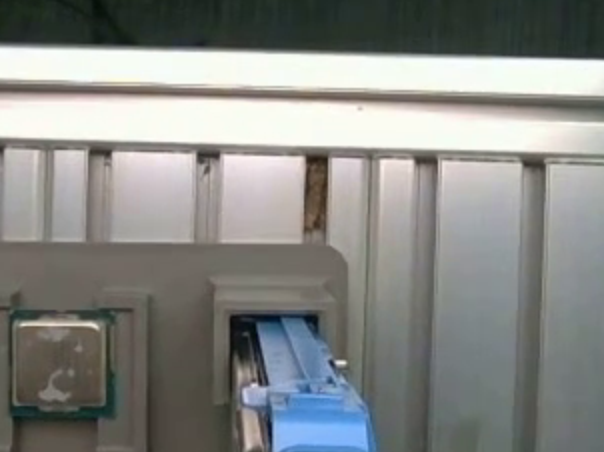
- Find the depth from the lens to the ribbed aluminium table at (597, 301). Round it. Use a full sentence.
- The distance from the camera to the ribbed aluminium table at (597, 301) is 30 centimeters.
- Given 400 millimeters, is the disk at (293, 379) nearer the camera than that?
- yes
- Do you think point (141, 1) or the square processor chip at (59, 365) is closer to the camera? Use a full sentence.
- Point (141, 1) and the square processor chip at (59, 365) differ in depth, and the closer of them is the square processor chip at (59, 365).
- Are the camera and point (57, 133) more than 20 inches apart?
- no
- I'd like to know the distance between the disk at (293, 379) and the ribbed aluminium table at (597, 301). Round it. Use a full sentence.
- The disk at (293, 379) and the ribbed aluminium table at (597, 301) are 16 centimeters apart.
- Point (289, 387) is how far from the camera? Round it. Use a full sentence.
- Seen from the camera, point (289, 387) lies at a depth of 17 centimeters.
